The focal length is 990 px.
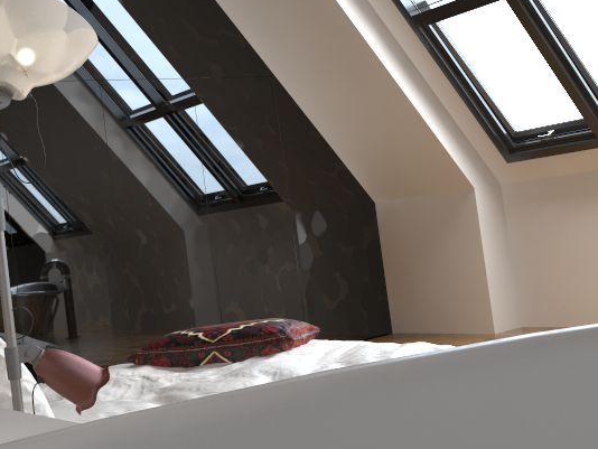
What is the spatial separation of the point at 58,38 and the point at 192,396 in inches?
56.8

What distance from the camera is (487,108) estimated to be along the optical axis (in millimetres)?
6411

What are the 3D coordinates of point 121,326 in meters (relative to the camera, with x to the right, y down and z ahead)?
(-1.10, 0.63, 6.40)

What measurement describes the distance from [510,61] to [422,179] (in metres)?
1.27

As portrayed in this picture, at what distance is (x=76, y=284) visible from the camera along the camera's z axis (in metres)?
6.26

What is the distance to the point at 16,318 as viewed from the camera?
19.8 ft

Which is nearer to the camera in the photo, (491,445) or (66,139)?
(491,445)

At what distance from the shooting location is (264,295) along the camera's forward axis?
276 inches

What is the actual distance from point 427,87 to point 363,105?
1.62 feet

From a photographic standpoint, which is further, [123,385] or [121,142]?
[121,142]

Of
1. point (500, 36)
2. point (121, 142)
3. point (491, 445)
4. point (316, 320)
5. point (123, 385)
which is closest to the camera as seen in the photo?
point (491, 445)

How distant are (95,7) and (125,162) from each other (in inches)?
40.2

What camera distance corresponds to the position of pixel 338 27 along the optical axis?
6.35m

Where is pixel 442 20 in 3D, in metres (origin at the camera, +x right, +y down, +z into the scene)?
(0.90, -1.28, 6.13)

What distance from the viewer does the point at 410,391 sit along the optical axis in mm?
203

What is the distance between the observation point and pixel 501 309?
6773 millimetres

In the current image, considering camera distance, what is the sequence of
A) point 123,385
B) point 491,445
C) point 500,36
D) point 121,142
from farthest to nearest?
1. point 121,142
2. point 500,36
3. point 123,385
4. point 491,445

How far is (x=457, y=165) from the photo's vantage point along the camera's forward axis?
665cm

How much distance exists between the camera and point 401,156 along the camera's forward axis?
6966 mm

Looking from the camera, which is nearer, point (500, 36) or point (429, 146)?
point (500, 36)

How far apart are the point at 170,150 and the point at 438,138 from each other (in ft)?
5.85

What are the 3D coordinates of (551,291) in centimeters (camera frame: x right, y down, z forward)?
(170, 45, 661)

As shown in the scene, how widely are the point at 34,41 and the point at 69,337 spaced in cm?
408
